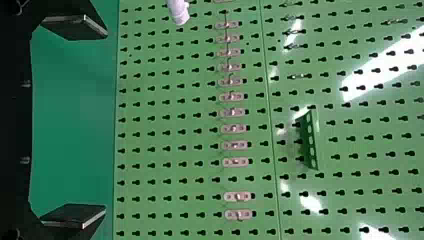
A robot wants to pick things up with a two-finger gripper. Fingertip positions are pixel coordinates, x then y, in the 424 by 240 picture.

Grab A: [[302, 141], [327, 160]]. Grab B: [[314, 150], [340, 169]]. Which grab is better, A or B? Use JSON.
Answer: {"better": "A", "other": "finger_hits_object"}

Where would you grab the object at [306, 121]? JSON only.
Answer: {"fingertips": [[301, 141], [325, 138]]}

